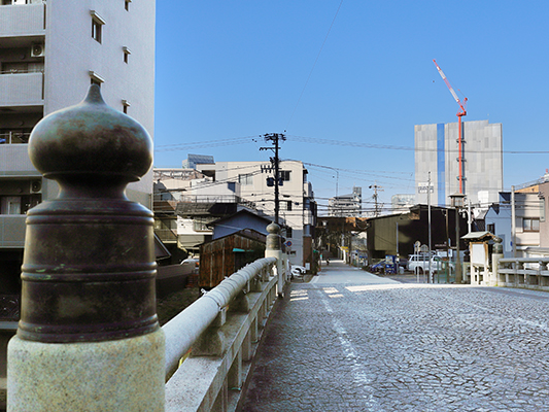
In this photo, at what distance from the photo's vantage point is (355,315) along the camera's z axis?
9.98 m

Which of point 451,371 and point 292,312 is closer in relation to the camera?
point 451,371

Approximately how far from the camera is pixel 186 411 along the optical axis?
2.47 meters

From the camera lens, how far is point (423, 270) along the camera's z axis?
47280 millimetres

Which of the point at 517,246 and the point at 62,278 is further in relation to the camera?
the point at 517,246

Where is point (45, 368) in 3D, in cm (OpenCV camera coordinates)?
(-74, 52, 152)

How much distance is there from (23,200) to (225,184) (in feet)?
120

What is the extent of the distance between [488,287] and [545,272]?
208 cm

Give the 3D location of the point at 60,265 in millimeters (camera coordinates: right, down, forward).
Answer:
(-701, 194, 1540)

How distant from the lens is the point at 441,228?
204 ft

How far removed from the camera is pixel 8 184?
20.7m

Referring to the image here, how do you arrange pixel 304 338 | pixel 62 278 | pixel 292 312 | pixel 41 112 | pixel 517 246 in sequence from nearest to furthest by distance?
pixel 62 278
pixel 304 338
pixel 292 312
pixel 41 112
pixel 517 246

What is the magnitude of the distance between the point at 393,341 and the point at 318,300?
20.1 ft

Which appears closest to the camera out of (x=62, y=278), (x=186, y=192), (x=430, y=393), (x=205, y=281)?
(x=62, y=278)

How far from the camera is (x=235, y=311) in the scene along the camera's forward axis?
5692 millimetres

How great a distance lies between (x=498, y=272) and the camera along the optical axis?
19209mm

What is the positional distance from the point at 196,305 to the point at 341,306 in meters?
8.88

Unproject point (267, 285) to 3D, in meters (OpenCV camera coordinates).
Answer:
(-0.14, 1.54, 9.01)

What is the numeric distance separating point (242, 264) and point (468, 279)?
15026mm

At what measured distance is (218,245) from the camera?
28415mm

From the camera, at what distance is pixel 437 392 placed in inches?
188

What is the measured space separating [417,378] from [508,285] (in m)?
15.1

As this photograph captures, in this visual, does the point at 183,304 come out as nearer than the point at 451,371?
No
